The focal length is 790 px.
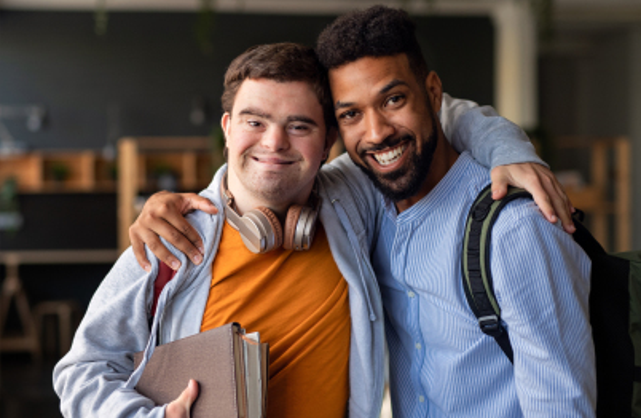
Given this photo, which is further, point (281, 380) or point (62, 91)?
point (62, 91)

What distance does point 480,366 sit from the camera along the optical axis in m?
1.48

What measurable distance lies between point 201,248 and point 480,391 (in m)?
0.60

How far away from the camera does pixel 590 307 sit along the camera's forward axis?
1450 millimetres

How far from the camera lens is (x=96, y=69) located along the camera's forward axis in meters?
8.40

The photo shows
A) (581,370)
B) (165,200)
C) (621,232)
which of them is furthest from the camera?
(621,232)

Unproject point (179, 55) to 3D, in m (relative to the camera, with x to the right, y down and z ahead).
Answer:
(-1.53, -1.67, 8.54)

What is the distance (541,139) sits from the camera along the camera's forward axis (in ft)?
24.4

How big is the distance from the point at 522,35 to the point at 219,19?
132 inches

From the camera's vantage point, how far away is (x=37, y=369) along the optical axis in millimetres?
7204

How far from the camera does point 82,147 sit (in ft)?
27.5

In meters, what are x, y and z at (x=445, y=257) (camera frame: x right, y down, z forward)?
(0.24, 0.09, 1.51)

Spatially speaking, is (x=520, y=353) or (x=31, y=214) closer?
(x=520, y=353)

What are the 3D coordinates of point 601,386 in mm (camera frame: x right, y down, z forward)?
(499, 315, 1429)

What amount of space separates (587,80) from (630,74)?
71 cm

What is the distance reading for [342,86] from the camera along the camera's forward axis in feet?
5.15

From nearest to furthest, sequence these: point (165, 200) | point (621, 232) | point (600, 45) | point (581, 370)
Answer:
point (581, 370), point (165, 200), point (621, 232), point (600, 45)

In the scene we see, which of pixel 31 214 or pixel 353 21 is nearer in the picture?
pixel 353 21

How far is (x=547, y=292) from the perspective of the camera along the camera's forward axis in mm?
1335

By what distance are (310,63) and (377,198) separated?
0.36 meters

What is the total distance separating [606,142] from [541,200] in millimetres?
6650

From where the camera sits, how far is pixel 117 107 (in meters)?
8.45

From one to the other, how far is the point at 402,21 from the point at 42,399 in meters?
5.42
